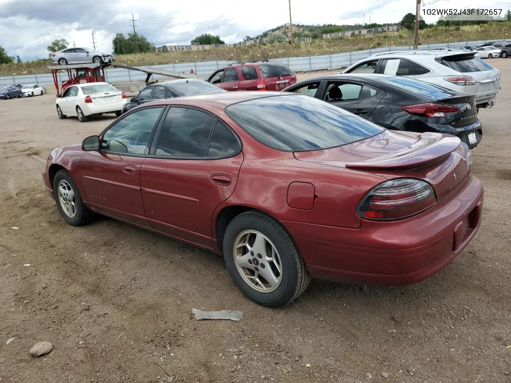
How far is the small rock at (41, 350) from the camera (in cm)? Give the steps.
Opposite edges: (29, 351), (52, 345)
Physical size: about 16.2 cm
Apparent size = sqrt((52 - 29)^2 + (351 - 345)^2) = 24 px
Focal length: about 410 px
Depth = focal length * physical size / apparent size = 410 * 16.2 / 24 = 276.8 cm
